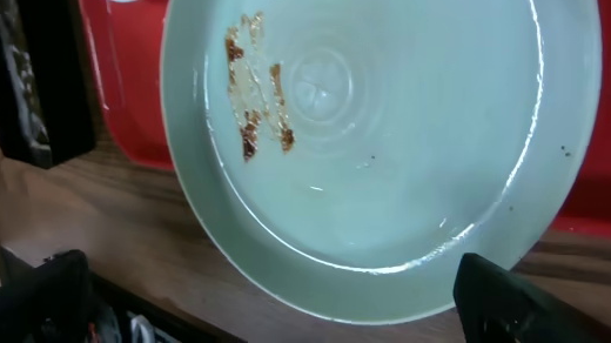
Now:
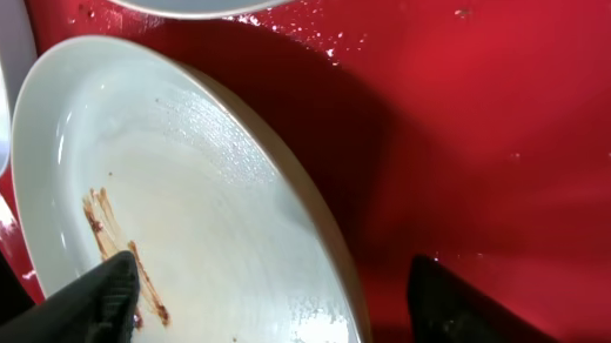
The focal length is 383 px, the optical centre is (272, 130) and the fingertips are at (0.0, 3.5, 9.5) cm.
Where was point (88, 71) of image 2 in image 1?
out of view
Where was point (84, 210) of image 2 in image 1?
[225, 40]
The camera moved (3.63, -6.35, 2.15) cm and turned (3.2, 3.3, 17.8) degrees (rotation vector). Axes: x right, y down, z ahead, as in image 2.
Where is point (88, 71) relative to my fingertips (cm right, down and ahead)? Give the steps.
In image 1: out of view, so can't triangulate
Depth by eye ≈ 14.1 cm
Right of the camera = (x − centre x) × depth ÷ focal length = (88 − 272) × 14.1 ÷ 383 = -6.8 cm
Down from the camera = (y − centre y) × depth ÷ focal length = (71 − 130) × 14.1 ÷ 383 = -2.2 cm
Offset = (right, down, depth) − fingertips = (-6.8, -2.2, 14.1) − (0.0, 3.5, 9.5) = (-6.8, -5.7, 4.6) cm
Between the fingers? no
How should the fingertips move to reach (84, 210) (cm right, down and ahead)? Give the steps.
In image 1: (225, 40)
Lens distortion: small
With the camera's turn undone = (225, 40) rotated by (-3.2, -3.3, -17.8) degrees = (181, 83)
Shift in y = 83 − 210 = -127 px
Pixels from centre = 83 − 130 = -47 px
Depth = (focal length × move down − pixels from centre × move ahead) ÷ shift = (383 × (-6.35) − (-47) × 2.15) ÷ (-127) = (-2432.05 − (-101.05)) ÷ (-127) = -2331 ÷ (-127) = 18.4 cm
Right of the camera = (x − centre x) × depth ÷ focal length = (84 − 272) × 18.4 ÷ 383 = -9.0 cm
Down from the camera = (y − centre y) × depth ÷ focal length = (210 − 130) × 18.4 ÷ 383 = 3.8 cm
Offset = (right, down, depth) − fingertips = (-9.0, 3.8, 18.4) − (0.0, 3.5, 9.5) = (-9.0, 0.3, 8.9) cm
Between the fingers? no
